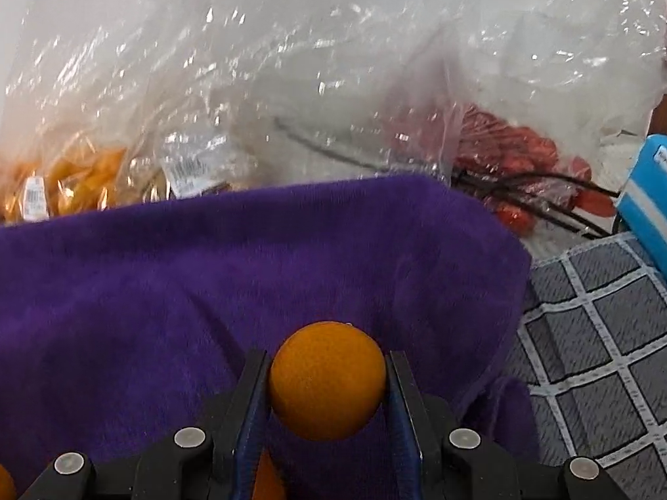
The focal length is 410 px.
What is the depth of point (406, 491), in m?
0.074
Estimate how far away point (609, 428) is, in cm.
12.4
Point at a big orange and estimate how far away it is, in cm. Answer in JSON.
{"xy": [328, 370], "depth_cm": 9.7}
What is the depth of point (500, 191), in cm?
21.7
